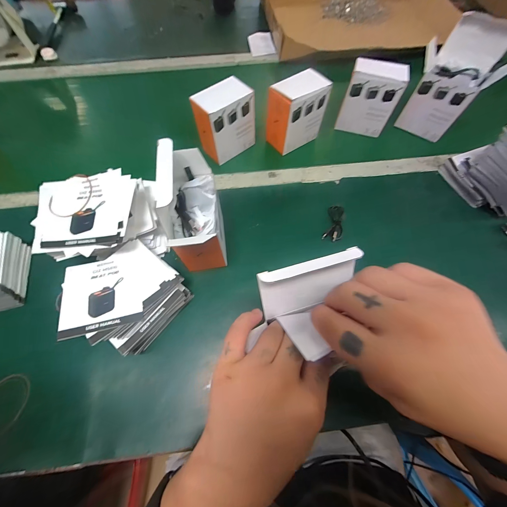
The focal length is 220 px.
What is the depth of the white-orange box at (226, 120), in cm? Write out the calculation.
Endpoints: (222, 80), (222, 164)
Real span ≈ 16.6 cm
Span in the image = 164 − 80 = 84 px
Distance = focal length × real span / span in the image = 220 × 16.6 / 84 = 43.5 cm
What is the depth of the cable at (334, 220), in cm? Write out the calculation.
Endpoints: (339, 205), (331, 241)
Real span ≈ 6.6 cm
Span in the image = √((339 − 331)² + (241 − 205)²) = 37 px
Distance = focal length × real span / span in the image = 220 × 6.6 / 37 = 39.2 cm
